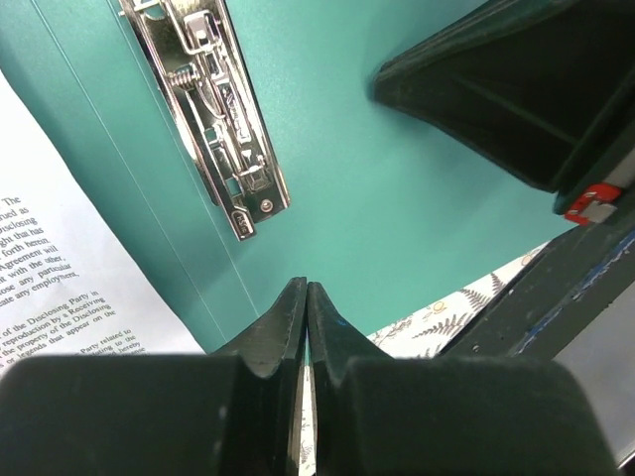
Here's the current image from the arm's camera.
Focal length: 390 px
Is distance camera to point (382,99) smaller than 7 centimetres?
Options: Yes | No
No

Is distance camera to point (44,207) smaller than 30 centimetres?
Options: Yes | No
Yes

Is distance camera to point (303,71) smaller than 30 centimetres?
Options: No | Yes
Yes

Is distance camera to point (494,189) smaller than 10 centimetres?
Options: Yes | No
No

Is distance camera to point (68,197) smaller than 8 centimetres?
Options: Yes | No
No

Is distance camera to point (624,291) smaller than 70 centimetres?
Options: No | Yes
Yes

